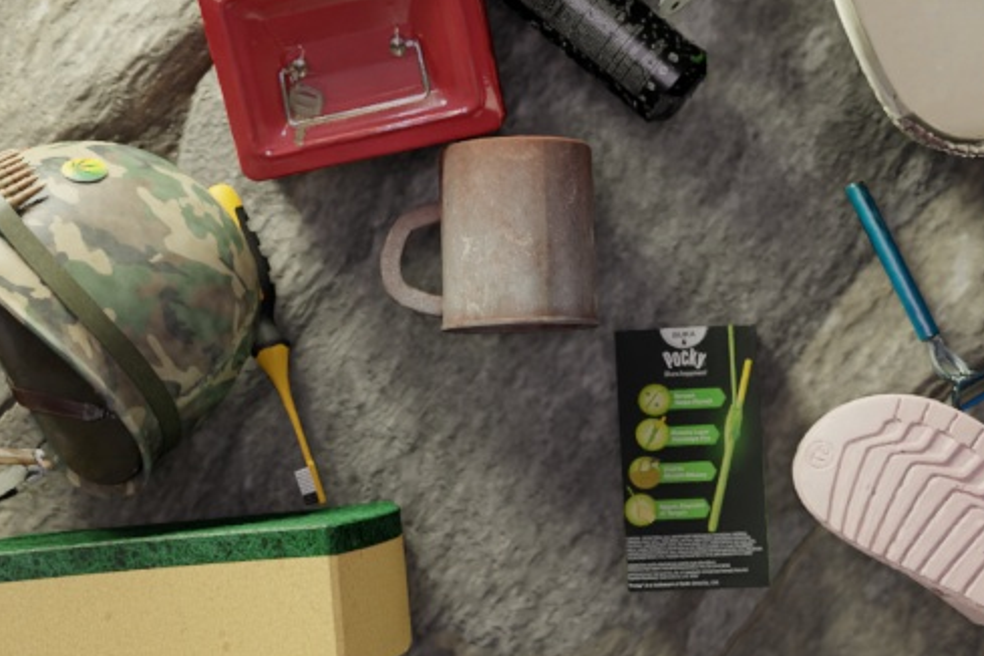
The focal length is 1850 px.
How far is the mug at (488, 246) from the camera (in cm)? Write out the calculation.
Edge pixels: (380, 251), (596, 251)
Real span ≈ 12.2 cm
Span in the image = 596 − 380 = 216 px
Depth = focal length × real span / span in the image = 1850 × 12.2 / 216 = 104.5 cm
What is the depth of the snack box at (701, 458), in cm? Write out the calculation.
Edge pixels: (686, 325), (697, 589)
Real span ≈ 15.1 cm
Span in the image = √((697 − 686)² + (589 − 325)²) = 264 px
Depth = focal length × real span / span in the image = 1850 × 15.1 / 264 = 105.8 cm
